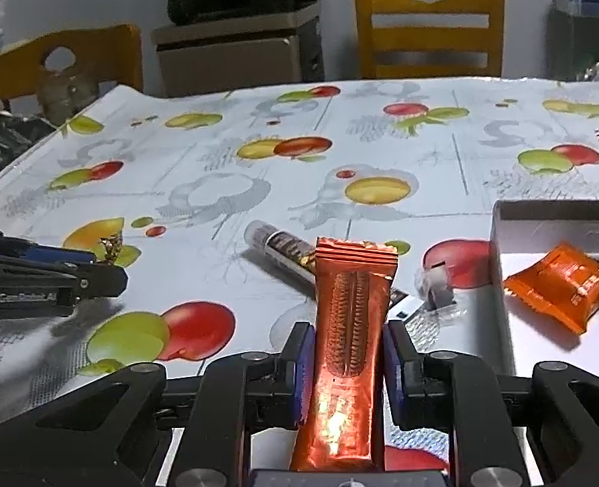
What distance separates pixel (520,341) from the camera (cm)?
About 23.2 centimeters from the camera.
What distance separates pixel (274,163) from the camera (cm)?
About 49.1 centimeters from the camera.
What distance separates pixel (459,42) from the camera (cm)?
About 126.3 centimeters from the camera.
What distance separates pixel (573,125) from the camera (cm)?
About 49.1 centimeters from the camera.
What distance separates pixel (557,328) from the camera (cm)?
About 23.5 centimeters from the camera.
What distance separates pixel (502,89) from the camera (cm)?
About 63.9 centimeters from the camera.
